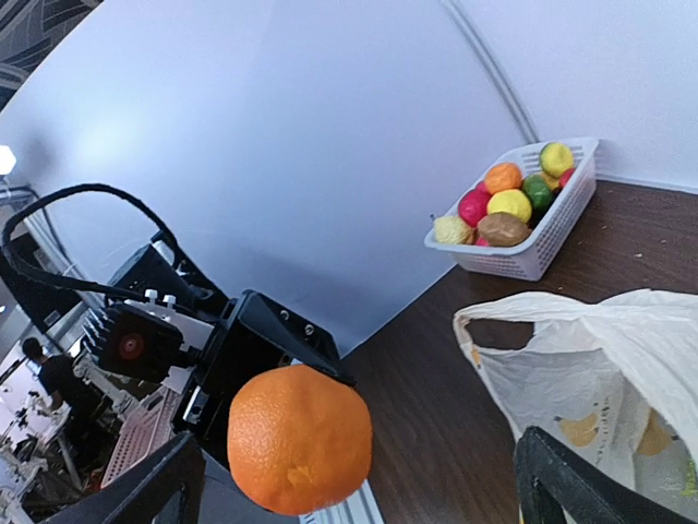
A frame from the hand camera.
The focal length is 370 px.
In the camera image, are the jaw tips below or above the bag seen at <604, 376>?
Below

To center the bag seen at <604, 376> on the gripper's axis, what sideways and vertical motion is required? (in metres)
Right: 0.215 m; down: 0.109 m

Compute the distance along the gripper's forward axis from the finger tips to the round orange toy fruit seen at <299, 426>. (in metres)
0.039 m

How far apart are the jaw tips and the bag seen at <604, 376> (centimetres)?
27.6 cm

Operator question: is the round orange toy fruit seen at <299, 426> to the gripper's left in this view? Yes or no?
Yes

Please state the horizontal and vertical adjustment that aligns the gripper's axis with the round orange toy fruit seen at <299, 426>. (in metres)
Left: 0.024 m; down: 0.032 m

